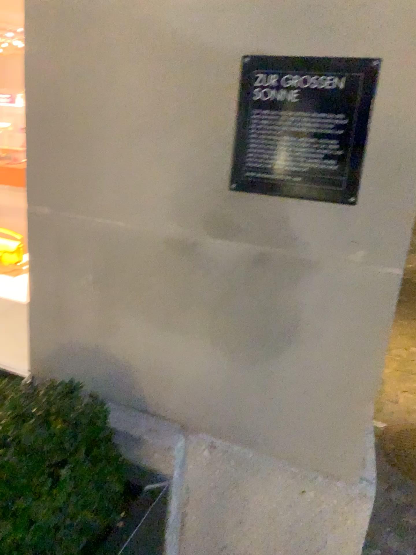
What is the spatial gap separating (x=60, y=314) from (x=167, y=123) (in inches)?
24.2

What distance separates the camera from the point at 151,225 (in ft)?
3.78

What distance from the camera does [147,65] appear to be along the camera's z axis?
1.07 m

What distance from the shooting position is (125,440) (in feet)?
3.87

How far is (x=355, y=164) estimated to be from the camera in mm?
938

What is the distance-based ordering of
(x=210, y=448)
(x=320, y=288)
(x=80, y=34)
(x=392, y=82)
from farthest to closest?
(x=210, y=448) > (x=80, y=34) > (x=320, y=288) > (x=392, y=82)

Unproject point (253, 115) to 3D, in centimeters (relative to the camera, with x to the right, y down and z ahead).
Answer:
(10, -34, 100)

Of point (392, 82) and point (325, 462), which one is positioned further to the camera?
point (325, 462)

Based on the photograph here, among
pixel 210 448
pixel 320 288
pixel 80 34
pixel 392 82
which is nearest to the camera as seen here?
pixel 392 82

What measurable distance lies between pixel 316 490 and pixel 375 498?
3.73 ft

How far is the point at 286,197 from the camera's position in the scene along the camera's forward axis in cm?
101

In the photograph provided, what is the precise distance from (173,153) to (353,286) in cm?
51

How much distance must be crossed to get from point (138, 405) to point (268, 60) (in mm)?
936

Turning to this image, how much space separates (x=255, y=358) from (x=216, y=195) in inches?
15.9

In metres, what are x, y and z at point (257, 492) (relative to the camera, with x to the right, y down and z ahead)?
(0.13, 0.56, 1.17)

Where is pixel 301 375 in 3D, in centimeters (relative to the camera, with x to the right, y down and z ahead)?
(22, 24, 109)

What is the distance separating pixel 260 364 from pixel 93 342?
1.58 ft

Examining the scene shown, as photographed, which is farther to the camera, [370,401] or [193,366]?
[193,366]

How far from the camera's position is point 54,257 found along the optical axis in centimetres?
128

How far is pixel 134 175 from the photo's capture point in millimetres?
1144

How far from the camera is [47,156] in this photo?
3.98 ft

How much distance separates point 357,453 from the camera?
3.58 feet

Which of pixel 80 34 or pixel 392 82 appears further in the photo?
pixel 80 34
